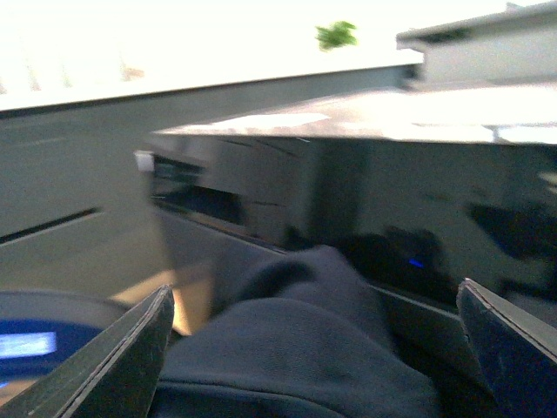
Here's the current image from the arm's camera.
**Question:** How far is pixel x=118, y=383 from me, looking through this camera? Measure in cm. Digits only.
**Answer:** 7.3

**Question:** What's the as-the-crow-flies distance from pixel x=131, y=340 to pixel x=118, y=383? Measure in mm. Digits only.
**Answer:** 9

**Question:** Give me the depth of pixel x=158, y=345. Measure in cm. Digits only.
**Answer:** 9.0

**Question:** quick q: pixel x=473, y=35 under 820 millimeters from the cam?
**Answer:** Yes

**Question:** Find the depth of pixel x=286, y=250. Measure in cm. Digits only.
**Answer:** 28.7

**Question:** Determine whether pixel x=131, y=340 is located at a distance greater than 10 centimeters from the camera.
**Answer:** No

